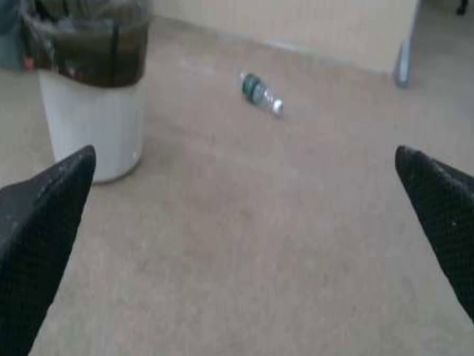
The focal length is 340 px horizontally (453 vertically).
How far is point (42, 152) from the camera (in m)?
0.790
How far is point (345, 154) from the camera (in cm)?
85.7
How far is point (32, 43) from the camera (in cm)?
59.6
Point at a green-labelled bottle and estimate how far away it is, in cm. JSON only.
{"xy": [260, 92], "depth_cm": 103.8}
